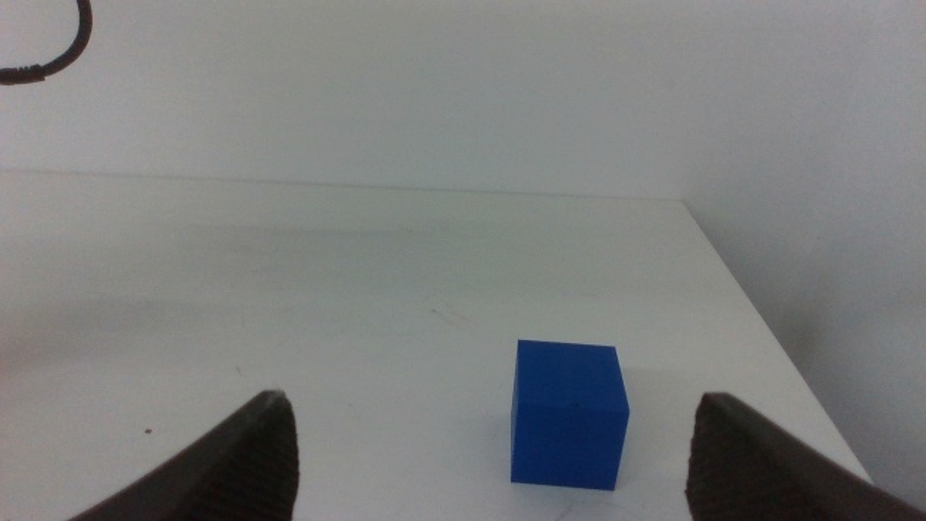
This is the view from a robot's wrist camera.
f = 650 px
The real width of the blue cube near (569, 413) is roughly 2.0 inches.
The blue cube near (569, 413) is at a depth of 11.3 inches.
